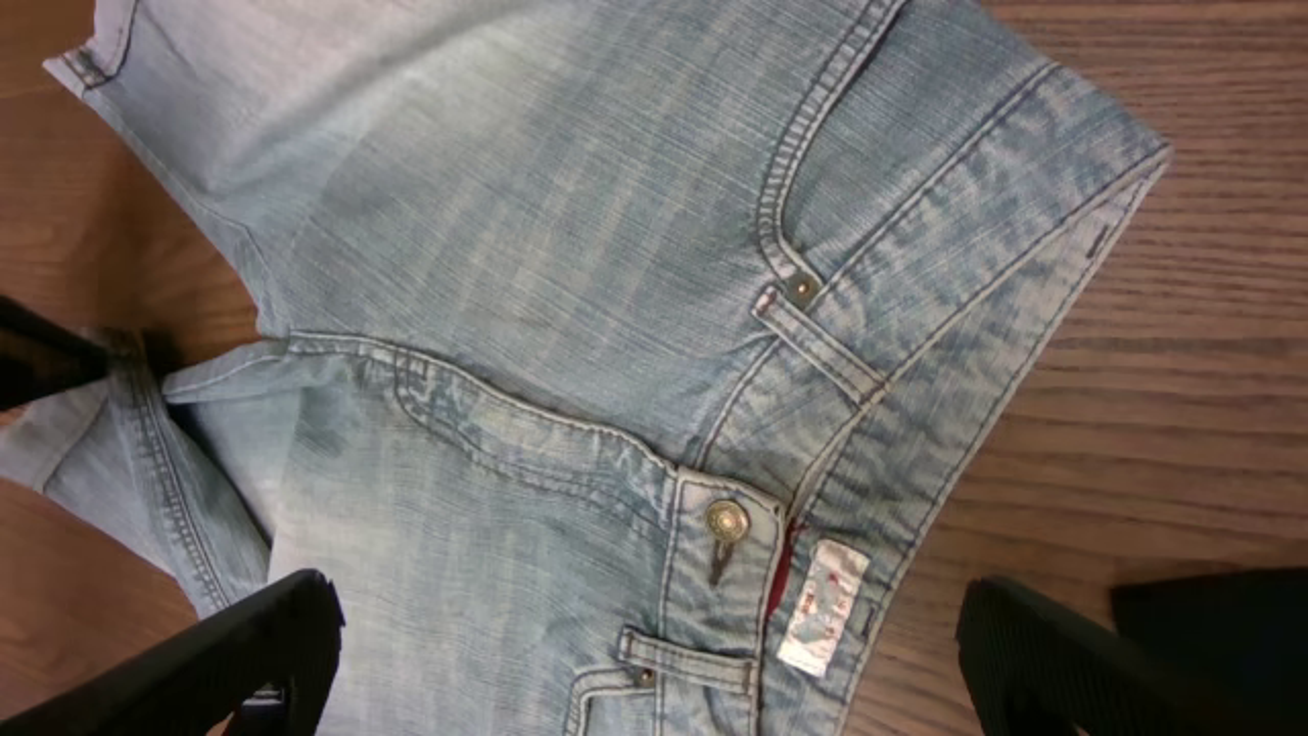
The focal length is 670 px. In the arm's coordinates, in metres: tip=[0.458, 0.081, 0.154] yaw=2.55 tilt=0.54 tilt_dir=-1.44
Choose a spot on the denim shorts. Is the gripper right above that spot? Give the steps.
Denim shorts: pixel (665, 248)
Where the gripper would land: (811, 447)
Gap right in the picture: about -0.057 m
Gap up in the picture: about 0.075 m
Picture right, in the arm's axes = (cos(yaw), sin(yaw)) = (cos(2.55), sin(2.55)) = (-0.830, 0.558)
Picture up, in the arm's axes = (-sin(yaw), cos(yaw)) = (-0.558, -0.830)
Move = gap right * picture right + gap up * picture up = -0.057 * (-0.830, 0.558) + 0.075 * (-0.558, -0.830) = (0.005, -0.094) m
Target = tip + move = (0.458, 0.081) + (0.005, -0.094) = (0.463, -0.013) m
Distance to move = sqrt(0.005^2 + (-0.094)^2) = 0.094 m
Lined up (within 0.02 m)? 0.094 >= 0.02, so no
